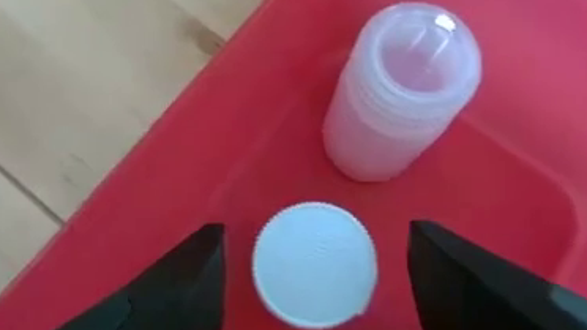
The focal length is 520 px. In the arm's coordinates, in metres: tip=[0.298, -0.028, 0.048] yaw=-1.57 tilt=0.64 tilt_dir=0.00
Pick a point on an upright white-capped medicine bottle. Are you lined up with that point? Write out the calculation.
Upright white-capped medicine bottle: pixel (314, 273)
Going straight down, the gripper lands at: (330, 248)
Gap right in the picture ≈ -0.004 m
Gap up in the picture ≈ -0.006 m
Picture right, in the arm's axes = (cos(yaw), sin(yaw)) = (cos(-1.57), sin(-1.57)) = (0.001, -1.000)
Picture up, in the arm's axes = (-sin(yaw), cos(yaw)) = (1.000, 0.001)
Move = gap right × picture right + gap up × picture up = -0.004 × (0.001, -1.000) + (-0.006) × (1.000, 0.001) = (-0.006, 0.004) m
Target = tip + move = (0.298, -0.028) + (-0.006, 0.004) = (0.292, -0.024) m
Distance to move = √((-0.006)² + 0.004²) = 0.007 m
Lined up (within 0.02 m)? 0.007 < 0.02, so yes
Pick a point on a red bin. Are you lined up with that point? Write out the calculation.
Red bin: pixel (519, 196)
Going straight down, the gripper lands at: (330, 248)
Gap right in the picture ≈ 0.070 m
Gap up in the picture ≈ 0.024 m
Picture right, in the arm's axes = (cos(yaw), sin(yaw)) = (cos(-1.57), sin(-1.57)) = (0.001, -1.000)
Picture up, in the arm's axes = (-sin(yaw), cos(yaw)) = (1.000, 0.001)
Move = gap right × picture right + gap up × picture up = 0.070 × (0.001, -1.000) + 0.024 × (1.000, 0.001) = (0.024, -0.070) m
Target = tip + move = (0.298, -0.028) + (0.024, -0.070) = (0.322, -0.098) m
Distance to move = √(0.024² + (-0.070)²) = 0.074 m
Lined up (within 0.02 m)? 0.074 ≥ 0.02, so no
